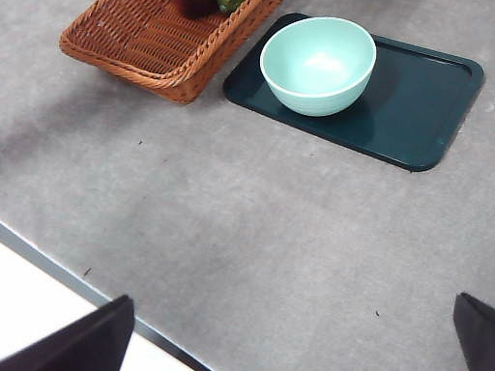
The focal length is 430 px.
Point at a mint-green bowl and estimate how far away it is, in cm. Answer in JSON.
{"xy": [317, 62], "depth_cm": 50.3}
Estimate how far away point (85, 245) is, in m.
0.43
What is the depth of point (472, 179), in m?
0.42
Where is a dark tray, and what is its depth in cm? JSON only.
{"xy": [405, 118], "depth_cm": 46.6}
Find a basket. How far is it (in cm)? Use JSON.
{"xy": [134, 35], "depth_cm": 58.1}
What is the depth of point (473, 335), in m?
0.11
